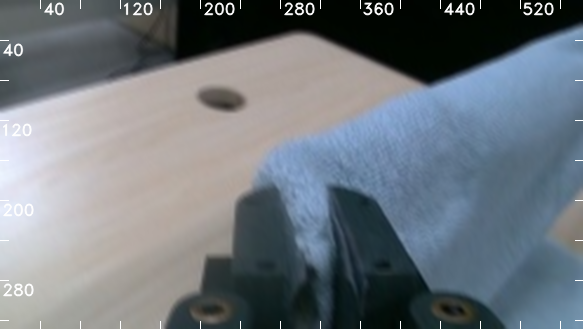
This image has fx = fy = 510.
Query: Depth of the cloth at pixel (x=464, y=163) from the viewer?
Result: 18.1 cm
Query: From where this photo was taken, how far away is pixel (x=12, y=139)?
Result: 38.4 cm
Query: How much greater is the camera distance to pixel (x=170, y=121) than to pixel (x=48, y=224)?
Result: 13.7 cm
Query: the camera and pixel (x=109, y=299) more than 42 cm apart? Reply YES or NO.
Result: NO
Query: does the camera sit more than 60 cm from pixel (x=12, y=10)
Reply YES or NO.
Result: YES
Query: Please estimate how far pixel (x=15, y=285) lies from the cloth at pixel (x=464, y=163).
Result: 24.7 cm
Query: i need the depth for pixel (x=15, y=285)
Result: 27.5 cm
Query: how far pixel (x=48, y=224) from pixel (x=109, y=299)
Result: 7.6 cm
